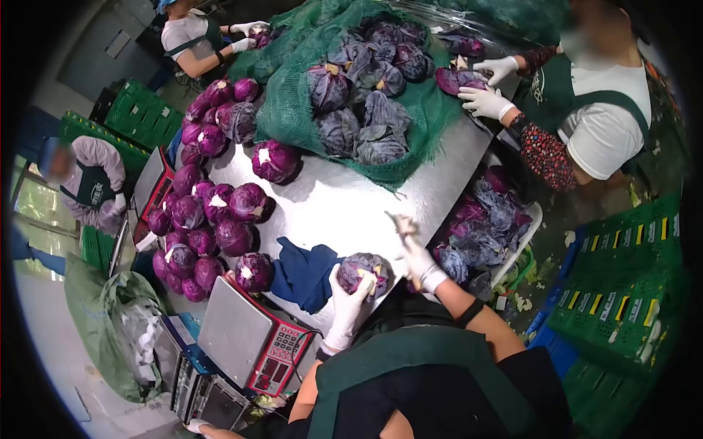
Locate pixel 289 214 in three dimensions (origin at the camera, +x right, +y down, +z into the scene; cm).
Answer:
(-18.8, -0.7, 63.9)

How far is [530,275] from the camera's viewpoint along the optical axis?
1101 millimetres

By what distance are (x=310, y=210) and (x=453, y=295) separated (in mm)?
430

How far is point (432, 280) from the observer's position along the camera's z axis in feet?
1.387

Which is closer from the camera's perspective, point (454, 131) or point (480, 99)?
point (480, 99)

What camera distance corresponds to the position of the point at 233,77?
74.8 centimetres

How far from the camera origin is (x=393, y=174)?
21.04 inches

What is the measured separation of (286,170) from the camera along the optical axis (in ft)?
1.953

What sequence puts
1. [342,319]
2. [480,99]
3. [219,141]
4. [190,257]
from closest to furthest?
[342,319]
[480,99]
[190,257]
[219,141]

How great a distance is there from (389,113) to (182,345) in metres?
0.946

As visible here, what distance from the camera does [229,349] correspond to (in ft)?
1.610

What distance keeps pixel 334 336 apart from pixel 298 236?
0.303 meters

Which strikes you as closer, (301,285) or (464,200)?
(301,285)

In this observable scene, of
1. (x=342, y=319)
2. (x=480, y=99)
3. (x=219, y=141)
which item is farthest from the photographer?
(x=219, y=141)

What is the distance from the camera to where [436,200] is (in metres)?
0.567

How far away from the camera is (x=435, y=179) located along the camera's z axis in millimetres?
575

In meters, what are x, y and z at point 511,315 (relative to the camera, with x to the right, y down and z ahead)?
(1.008, 0.637, 1.079)

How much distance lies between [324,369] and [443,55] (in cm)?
98.5

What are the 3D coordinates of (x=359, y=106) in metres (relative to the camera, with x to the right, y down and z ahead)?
(0.014, -0.316, 0.594)

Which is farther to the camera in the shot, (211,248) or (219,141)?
(219,141)

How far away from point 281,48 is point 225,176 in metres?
0.559

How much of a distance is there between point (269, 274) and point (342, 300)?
235mm

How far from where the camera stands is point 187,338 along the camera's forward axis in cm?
53.2
